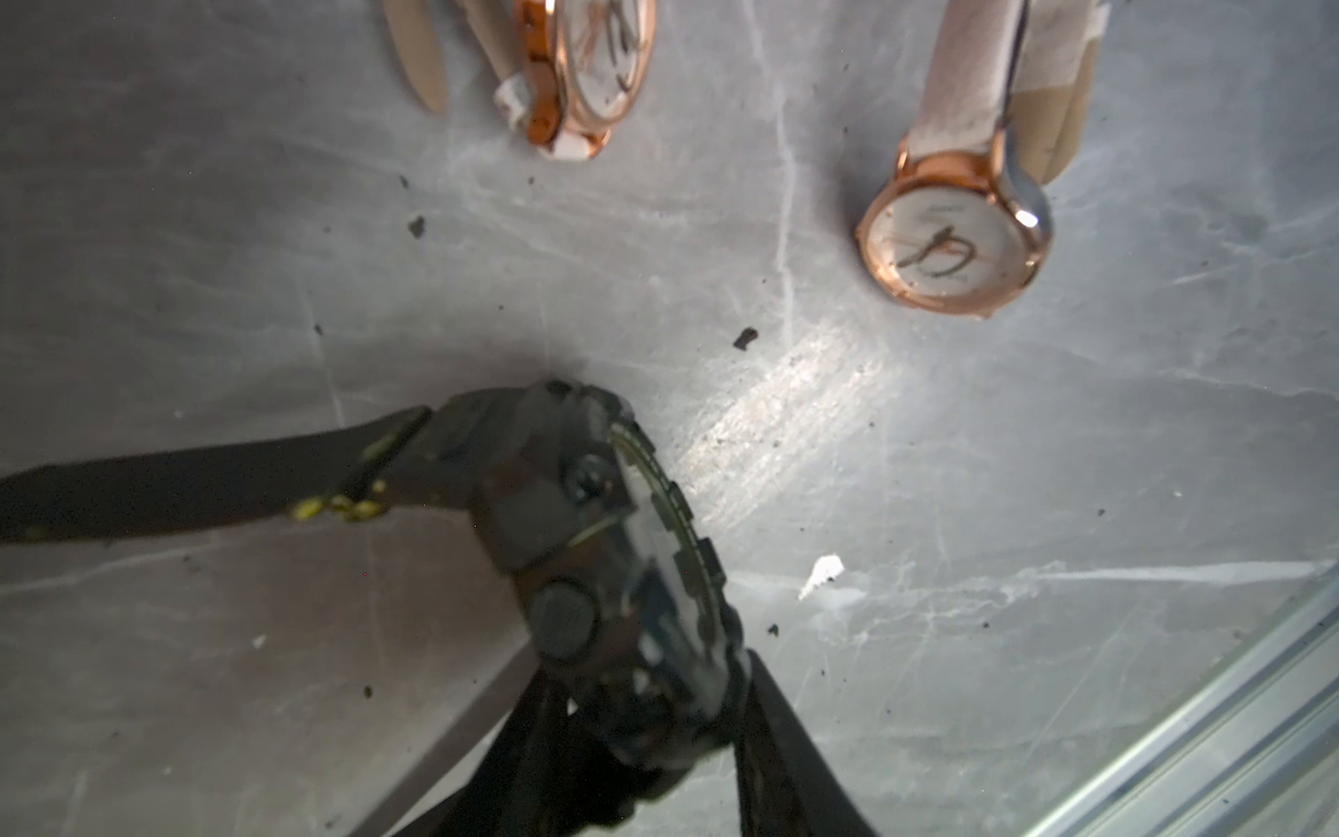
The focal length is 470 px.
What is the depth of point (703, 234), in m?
0.10
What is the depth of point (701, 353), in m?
0.10
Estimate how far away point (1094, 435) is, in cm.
12.2
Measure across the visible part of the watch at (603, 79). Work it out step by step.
Actual size: about 2.0 cm
Opposite edges: (530, 79), (644, 79)
Size in the image = 644 - 530 = 114 px
